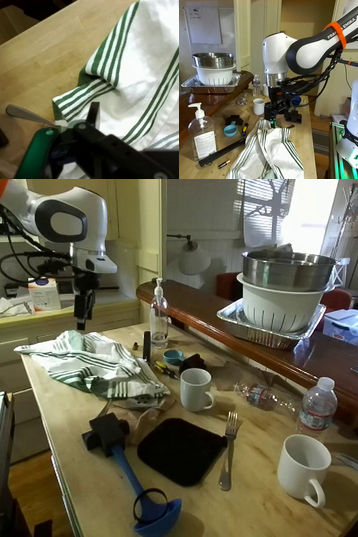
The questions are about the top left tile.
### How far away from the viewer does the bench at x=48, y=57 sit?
0.344 metres

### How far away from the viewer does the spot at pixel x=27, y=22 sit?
1.322 metres

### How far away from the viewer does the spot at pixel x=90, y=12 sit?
0.320 metres

